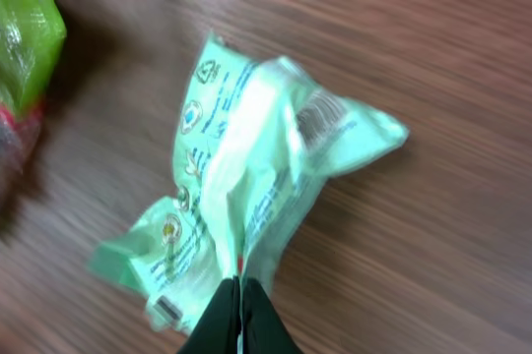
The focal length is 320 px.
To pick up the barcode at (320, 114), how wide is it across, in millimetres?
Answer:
13 millimetres
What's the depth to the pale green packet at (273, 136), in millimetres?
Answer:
109 millimetres
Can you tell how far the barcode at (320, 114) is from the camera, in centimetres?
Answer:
11.5 centimetres
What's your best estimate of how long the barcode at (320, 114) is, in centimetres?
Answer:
1.9 centimetres
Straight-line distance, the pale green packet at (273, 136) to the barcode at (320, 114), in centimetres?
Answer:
2.1 centimetres
